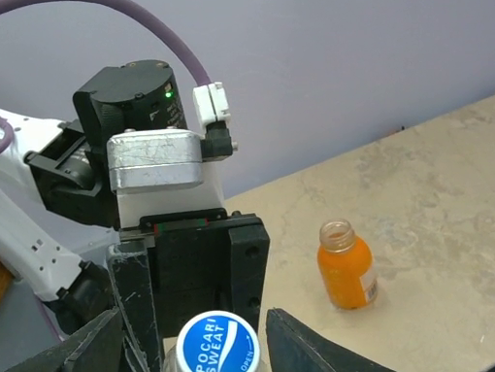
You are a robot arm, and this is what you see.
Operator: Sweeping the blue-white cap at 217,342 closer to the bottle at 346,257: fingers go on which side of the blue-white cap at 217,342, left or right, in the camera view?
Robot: Left.
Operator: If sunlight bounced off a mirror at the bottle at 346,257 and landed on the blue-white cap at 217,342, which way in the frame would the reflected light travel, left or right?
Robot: Left.
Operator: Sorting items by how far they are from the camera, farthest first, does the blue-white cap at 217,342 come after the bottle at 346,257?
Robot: Yes.
